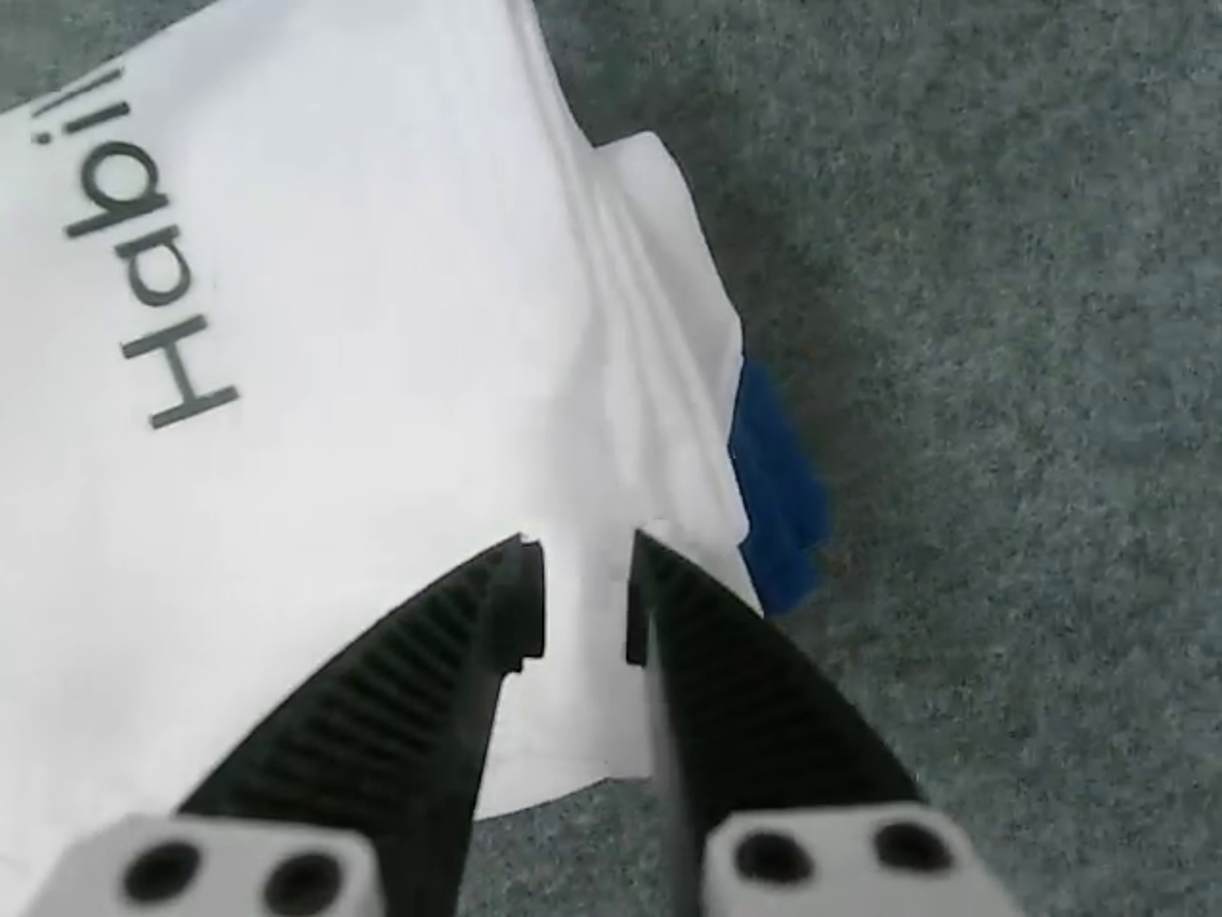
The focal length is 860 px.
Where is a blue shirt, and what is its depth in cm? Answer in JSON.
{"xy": [774, 488], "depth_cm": 19.8}
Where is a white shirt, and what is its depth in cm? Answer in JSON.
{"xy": [308, 384], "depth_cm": 16.9}
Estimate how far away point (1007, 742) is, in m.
0.224
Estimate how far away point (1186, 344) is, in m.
0.213
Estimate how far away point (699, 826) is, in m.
0.082
